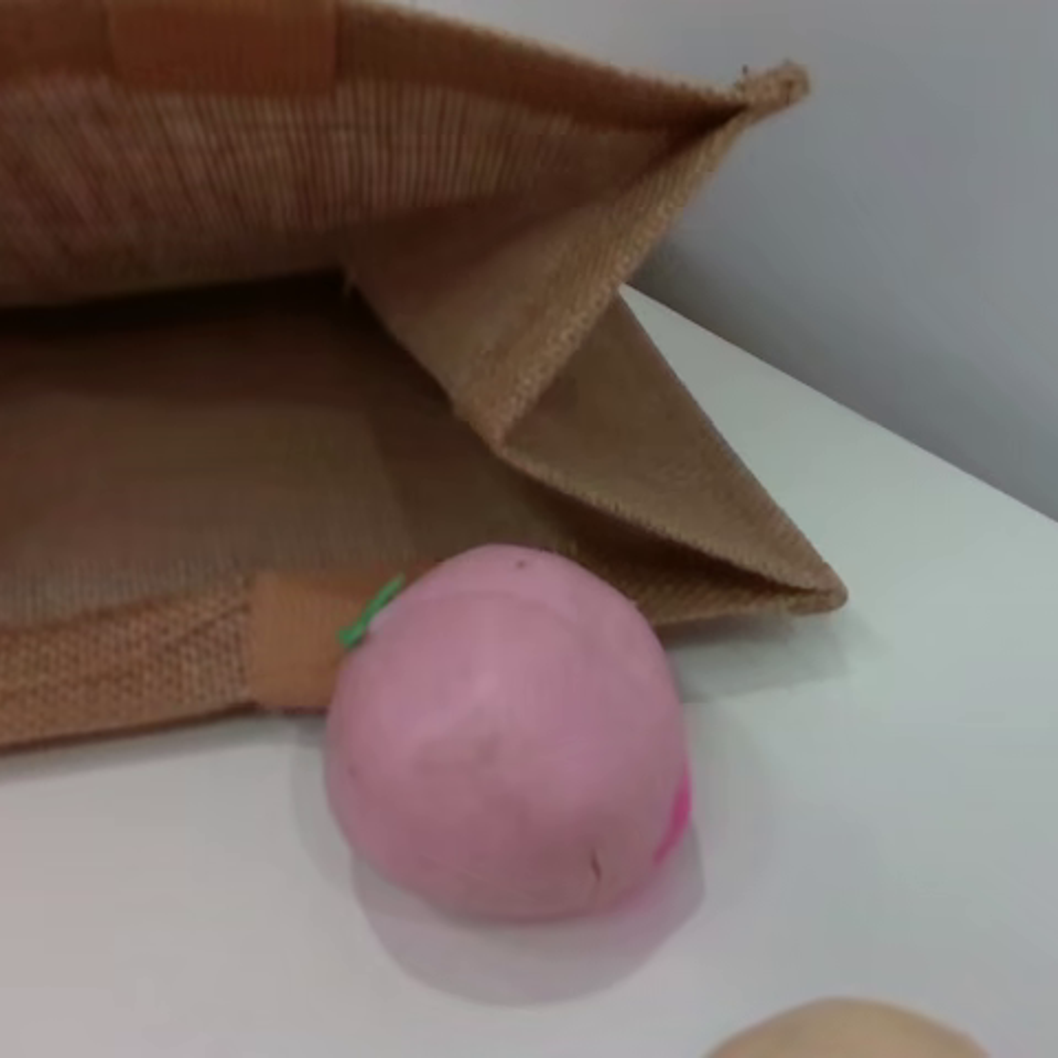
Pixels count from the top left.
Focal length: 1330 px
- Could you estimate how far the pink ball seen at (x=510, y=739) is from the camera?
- I'd estimate 20.9 cm.
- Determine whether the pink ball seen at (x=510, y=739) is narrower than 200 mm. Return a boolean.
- true
